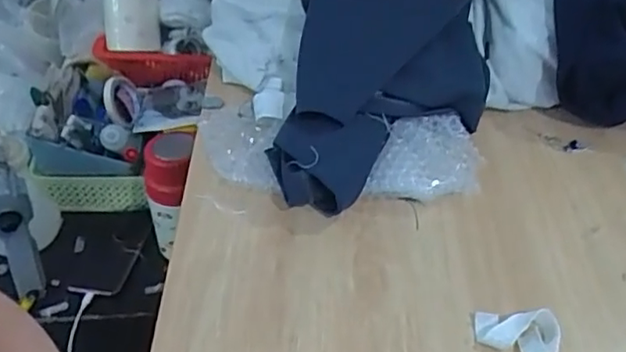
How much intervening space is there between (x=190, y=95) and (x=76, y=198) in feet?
0.835

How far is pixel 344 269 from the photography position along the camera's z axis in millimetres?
506

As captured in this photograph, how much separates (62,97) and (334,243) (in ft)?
2.205

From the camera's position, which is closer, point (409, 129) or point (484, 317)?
point (484, 317)

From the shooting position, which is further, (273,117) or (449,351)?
(273,117)

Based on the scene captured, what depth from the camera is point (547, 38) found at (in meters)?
0.666

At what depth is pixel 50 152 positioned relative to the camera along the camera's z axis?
38.15 inches

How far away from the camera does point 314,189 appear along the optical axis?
537 mm

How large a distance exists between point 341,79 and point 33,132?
1.569 ft

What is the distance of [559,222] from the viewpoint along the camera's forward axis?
554 millimetres

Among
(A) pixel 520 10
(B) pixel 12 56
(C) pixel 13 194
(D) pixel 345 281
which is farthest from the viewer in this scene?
(B) pixel 12 56

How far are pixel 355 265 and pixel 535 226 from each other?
0.591 feet

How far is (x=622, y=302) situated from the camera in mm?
490

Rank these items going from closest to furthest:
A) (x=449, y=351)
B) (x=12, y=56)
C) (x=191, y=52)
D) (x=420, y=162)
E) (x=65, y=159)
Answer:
(x=449, y=351)
(x=420, y=162)
(x=65, y=159)
(x=191, y=52)
(x=12, y=56)

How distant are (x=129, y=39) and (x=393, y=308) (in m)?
0.887

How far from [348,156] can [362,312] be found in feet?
0.456

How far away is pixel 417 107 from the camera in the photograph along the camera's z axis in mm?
589

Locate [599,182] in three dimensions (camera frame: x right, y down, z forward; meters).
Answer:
(0.296, 0.007, 0.595)

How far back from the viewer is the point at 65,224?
102.7 cm

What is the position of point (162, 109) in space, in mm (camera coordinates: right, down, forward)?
(-263, -116, 1076)

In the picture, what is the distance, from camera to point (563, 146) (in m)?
0.646

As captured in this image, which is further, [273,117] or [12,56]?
[12,56]

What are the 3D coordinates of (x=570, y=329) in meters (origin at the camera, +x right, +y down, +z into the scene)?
(0.209, 0.125, 0.469)
